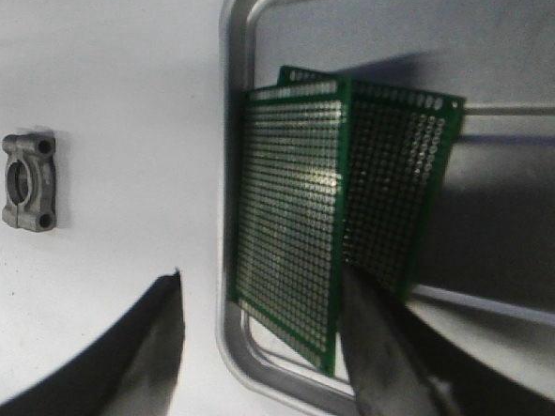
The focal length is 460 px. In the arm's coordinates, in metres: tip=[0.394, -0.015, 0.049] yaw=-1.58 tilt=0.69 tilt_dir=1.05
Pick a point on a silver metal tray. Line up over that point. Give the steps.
Silver metal tray: pixel (462, 30)
Where the gripper would land: (307, 286)
Error right in the picture ≈ 0.038 m
Error up in the picture ≈ 0.069 m
Picture right, in the arm's axes = (cos(yaw), sin(yaw)) = (cos(-1.58), sin(-1.58)) = (-0.009, -1.000)
Picture up, in the arm's axes = (-sin(yaw), cos(yaw)) = (1.000, -0.009)
Move = error right * picture right + error up * picture up = 0.038 * (-0.009, -1.000) + 0.069 * (1.000, -0.009) = (0.069, -0.039) m
New position = tip + move = (0.394, -0.015) + (0.069, -0.039) = (0.463, -0.054) m
Length of the move = sqrt(0.069^2 + (-0.039)^2) = 0.079 m
Lined up already (within 0.02 m)? 0.079 >= 0.02, so no
